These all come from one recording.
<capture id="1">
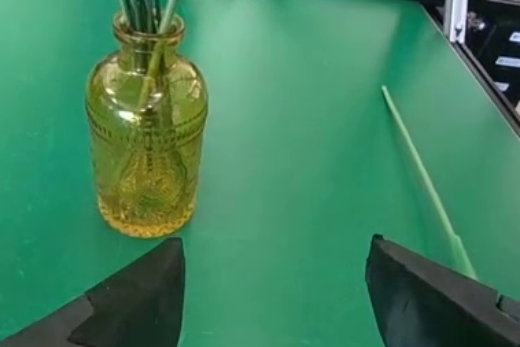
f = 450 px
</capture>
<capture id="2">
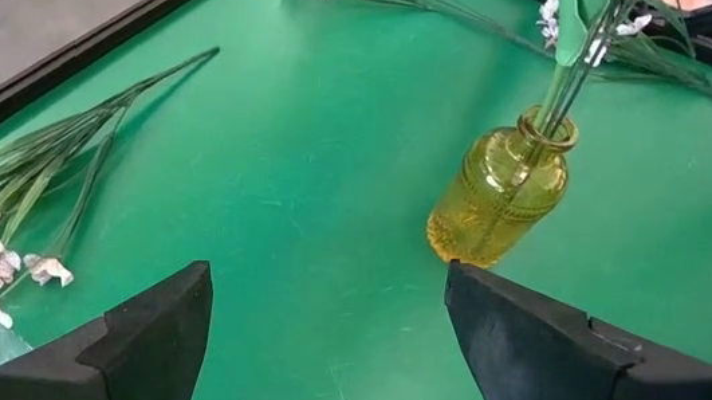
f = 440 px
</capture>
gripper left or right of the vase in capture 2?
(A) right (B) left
(B) left
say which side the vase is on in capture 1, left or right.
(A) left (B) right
(A) left
